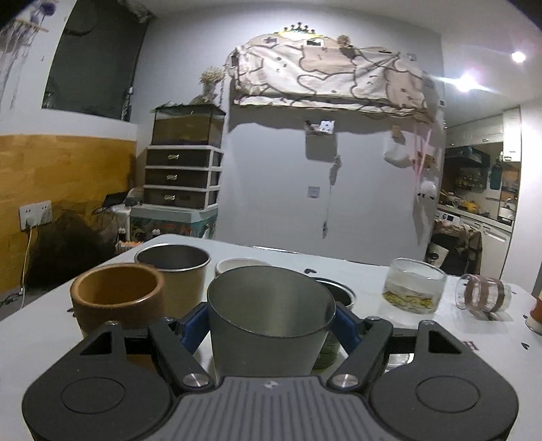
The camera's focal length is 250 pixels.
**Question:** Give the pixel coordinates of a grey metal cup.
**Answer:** (268, 322)

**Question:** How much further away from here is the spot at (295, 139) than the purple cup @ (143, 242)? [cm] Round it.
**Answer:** There isn't a purple cup in this view.

